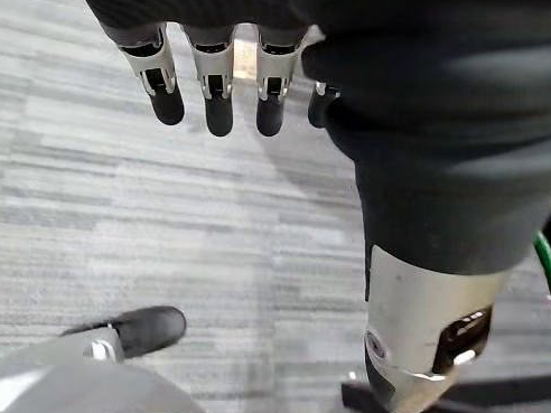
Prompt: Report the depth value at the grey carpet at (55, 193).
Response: Maybe 55.7 centimeters.

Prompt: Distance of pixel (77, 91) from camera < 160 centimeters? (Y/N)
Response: Y

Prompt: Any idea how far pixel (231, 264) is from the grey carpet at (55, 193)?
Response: About 32.7 centimeters, straight-line.

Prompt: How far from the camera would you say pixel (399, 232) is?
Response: It's 7.5 centimeters away.

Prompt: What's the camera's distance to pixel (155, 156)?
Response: Depth: 64.3 centimeters.

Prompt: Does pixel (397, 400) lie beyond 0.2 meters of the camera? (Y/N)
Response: N

